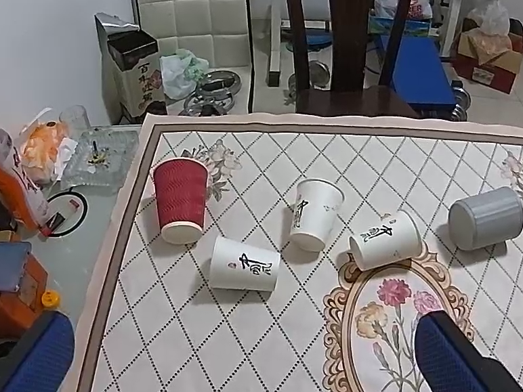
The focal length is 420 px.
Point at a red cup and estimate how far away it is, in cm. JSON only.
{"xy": [179, 200], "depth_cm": 60.8}
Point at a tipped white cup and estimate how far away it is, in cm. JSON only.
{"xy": [385, 241], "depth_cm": 54.2}
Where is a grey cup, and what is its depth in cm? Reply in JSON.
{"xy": [486, 217], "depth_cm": 53.1}
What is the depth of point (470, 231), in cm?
53.9
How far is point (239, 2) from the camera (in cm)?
133.6
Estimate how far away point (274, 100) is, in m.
1.989
